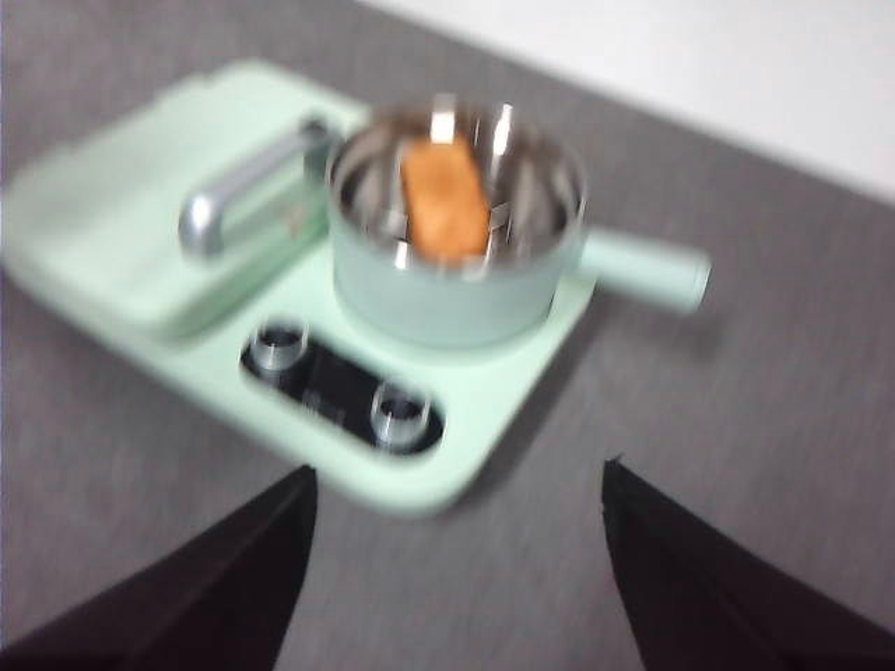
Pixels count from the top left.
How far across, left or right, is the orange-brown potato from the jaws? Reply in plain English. The left-right offset of the orange-brown potato with respect to the end effector is 0.2 inches left.
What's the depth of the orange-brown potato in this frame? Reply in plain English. Relative to the camera, the orange-brown potato sits at a depth of 14.4 inches.
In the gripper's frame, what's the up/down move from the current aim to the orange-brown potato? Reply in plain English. Seen from the wrist camera, the orange-brown potato sits off the gripper axis vertically, at 0.2 inches up.
